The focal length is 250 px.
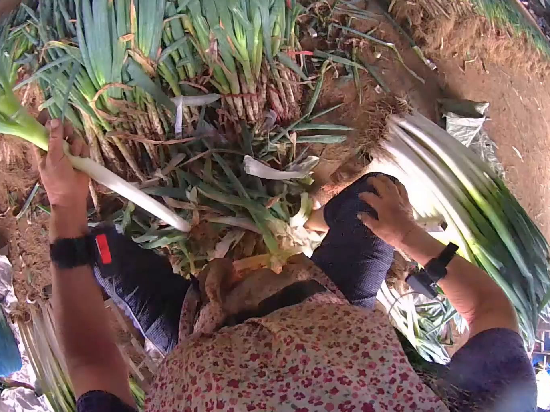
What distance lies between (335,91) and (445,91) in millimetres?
801

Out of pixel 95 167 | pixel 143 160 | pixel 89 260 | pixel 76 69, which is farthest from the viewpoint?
pixel 143 160

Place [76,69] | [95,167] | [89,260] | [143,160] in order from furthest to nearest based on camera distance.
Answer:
[143,160] > [76,69] > [95,167] > [89,260]

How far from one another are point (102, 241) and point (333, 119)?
37.00 inches

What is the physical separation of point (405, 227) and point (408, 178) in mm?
242

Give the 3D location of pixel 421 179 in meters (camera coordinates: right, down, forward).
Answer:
(0.379, -0.070, 0.554)

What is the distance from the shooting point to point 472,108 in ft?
2.920

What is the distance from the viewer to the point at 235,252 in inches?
27.49

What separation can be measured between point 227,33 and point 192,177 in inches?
17.75

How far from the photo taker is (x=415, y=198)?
572 mm

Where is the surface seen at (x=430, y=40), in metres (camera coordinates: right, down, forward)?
(0.950, -1.016, 1.023)

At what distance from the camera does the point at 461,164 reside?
1.728 ft

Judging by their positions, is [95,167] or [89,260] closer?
[89,260]

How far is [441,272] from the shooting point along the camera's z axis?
32.4cm

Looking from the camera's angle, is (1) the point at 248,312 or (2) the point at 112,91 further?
(2) the point at 112,91

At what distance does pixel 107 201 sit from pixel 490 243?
123.3 centimetres

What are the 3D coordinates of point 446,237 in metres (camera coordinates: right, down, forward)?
(0.429, 0.078, 0.506)

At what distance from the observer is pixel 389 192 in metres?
0.431

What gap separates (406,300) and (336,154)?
63.6 cm

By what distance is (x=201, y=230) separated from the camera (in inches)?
27.04

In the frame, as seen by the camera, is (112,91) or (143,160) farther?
(143,160)

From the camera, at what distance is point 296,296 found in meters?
0.324

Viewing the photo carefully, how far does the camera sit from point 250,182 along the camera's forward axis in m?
0.752
